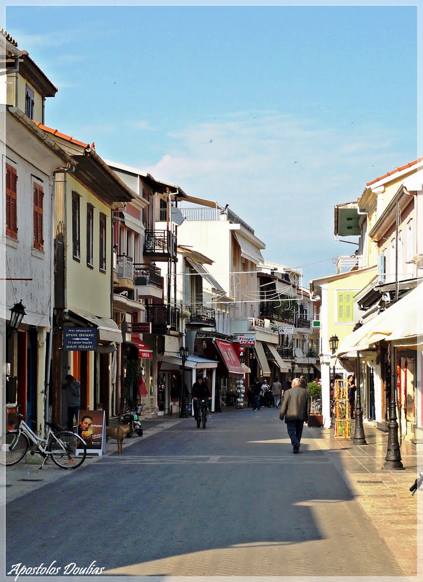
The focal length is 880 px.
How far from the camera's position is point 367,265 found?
40.0 m

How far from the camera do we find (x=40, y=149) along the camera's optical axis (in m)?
20.9

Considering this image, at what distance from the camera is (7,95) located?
24.4 m

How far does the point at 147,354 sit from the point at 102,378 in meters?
6.90

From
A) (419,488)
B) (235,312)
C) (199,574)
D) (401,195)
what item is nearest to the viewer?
(199,574)

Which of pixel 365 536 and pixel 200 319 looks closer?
pixel 365 536

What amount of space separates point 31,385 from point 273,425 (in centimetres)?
1491

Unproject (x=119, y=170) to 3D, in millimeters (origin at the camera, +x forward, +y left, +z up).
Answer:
(41562, 4340, 5676)

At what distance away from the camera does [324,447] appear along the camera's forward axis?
23.2 meters

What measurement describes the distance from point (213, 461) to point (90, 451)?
288cm

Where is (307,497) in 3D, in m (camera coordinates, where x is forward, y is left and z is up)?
(13.38, -1.46, -3.12)

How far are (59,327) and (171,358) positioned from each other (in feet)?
73.0

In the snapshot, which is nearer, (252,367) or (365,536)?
(365,536)

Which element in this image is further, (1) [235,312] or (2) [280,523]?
(1) [235,312]

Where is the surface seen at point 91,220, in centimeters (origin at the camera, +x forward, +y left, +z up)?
(2758, 375, 221)

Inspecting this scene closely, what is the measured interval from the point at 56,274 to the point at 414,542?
15381mm

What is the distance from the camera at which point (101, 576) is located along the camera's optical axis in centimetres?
781

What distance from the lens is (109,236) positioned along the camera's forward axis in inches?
1203

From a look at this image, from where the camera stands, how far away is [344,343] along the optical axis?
74.6 feet

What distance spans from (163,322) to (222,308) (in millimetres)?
25925

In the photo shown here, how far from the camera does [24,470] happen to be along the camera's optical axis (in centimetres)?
1659

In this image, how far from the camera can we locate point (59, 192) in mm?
23766

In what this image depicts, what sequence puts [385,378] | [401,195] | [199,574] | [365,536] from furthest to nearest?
[385,378] > [401,195] > [365,536] > [199,574]
